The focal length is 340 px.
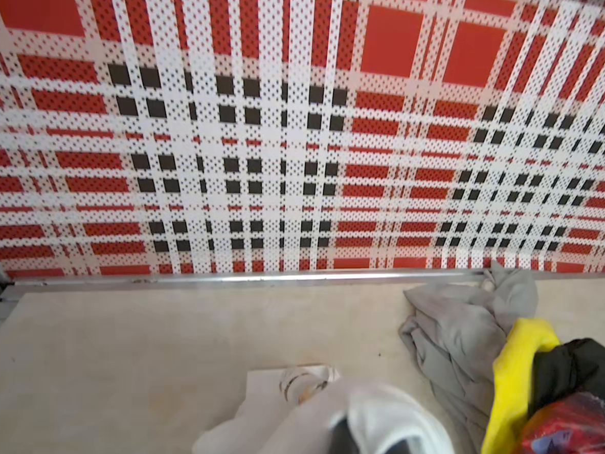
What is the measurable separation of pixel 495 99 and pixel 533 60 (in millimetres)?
65

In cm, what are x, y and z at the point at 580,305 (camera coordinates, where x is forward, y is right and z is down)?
(54.5, 50.6, 13.5)

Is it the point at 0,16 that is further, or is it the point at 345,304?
the point at 345,304

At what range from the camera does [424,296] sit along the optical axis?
21.16 inches

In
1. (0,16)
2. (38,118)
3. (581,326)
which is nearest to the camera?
(0,16)

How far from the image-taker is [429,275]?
62.3 cm

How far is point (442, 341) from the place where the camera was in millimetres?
419

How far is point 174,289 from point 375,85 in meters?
0.40

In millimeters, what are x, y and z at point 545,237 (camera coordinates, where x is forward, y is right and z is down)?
(619, 491, 20)

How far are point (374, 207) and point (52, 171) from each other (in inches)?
17.00

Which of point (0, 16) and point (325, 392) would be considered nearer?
point (325, 392)

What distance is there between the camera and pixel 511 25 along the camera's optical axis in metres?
0.41

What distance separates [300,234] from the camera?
591mm

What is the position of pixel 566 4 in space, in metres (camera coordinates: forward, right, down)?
(0.390, 0.333, -0.264)

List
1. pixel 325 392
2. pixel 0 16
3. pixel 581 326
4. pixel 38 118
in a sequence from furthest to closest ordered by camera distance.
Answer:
1. pixel 581 326
2. pixel 38 118
3. pixel 0 16
4. pixel 325 392

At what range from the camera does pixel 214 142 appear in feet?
1.60

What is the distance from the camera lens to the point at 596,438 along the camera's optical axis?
269 mm

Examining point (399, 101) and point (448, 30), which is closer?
point (448, 30)

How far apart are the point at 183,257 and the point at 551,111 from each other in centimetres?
61.6

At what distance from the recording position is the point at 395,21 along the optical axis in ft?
1.33

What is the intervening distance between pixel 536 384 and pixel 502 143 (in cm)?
34.1

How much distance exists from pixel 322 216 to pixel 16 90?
381mm

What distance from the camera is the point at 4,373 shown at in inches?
17.71
